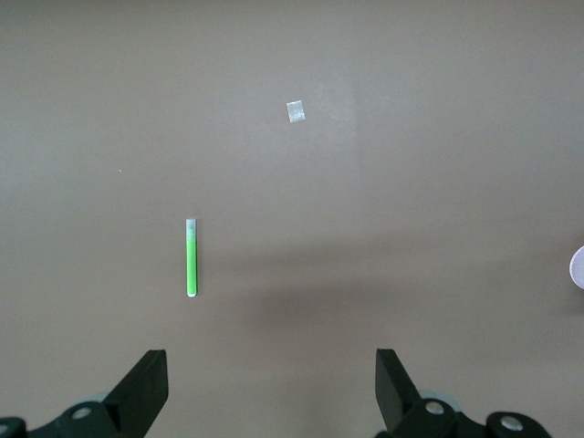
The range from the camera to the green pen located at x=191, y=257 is 59.1 centimeters.
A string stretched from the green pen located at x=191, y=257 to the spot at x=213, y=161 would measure 16.5 centimeters.
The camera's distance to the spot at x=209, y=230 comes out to 58.7 centimeters.
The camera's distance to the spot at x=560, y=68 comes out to 52.0 centimeters.
